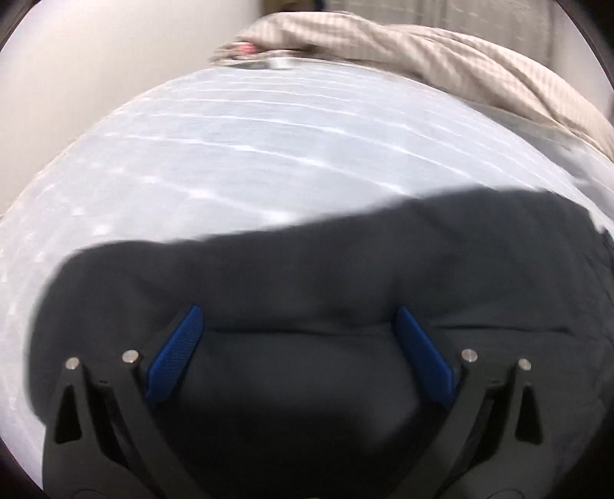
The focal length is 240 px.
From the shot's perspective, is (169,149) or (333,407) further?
(169,149)

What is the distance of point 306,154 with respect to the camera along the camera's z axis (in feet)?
0.766

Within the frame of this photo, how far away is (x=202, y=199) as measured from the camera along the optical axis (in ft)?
0.641

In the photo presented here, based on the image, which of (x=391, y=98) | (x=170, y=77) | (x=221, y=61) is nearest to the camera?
(x=391, y=98)

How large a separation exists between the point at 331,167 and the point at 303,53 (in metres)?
0.557

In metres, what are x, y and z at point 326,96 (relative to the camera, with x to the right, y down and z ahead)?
(0.051, -0.267, 0.365)

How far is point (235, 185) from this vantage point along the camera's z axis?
204 mm

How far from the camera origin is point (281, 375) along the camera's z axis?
10.0 cm

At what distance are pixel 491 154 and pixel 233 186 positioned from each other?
1.312 feet

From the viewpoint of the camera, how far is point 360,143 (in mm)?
251

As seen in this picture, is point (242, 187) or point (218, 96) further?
point (218, 96)

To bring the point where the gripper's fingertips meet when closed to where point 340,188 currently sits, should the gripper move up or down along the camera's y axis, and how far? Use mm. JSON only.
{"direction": "up", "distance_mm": 83}

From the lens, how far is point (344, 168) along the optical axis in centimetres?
21.7

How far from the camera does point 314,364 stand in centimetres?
10.5

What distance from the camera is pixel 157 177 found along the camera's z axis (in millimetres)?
223

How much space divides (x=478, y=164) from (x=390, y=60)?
422 millimetres

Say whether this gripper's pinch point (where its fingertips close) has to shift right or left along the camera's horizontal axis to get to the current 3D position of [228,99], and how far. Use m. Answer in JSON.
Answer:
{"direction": "left", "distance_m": 0.130}

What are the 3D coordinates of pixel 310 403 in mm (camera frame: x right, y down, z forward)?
(5, 73, 90)

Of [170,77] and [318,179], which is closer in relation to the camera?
[318,179]

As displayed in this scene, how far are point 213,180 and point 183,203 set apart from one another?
37mm

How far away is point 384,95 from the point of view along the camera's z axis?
1.288 ft

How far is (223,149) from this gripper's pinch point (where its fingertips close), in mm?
202

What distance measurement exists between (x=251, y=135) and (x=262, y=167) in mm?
78

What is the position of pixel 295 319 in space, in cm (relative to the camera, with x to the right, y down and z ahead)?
(-0.2, 4.1, 12.5)

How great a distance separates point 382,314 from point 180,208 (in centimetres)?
18.1

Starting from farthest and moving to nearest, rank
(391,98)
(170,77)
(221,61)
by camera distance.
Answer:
(170,77), (221,61), (391,98)

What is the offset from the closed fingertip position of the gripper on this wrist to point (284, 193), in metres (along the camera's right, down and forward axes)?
(-0.011, -0.078, 0.064)
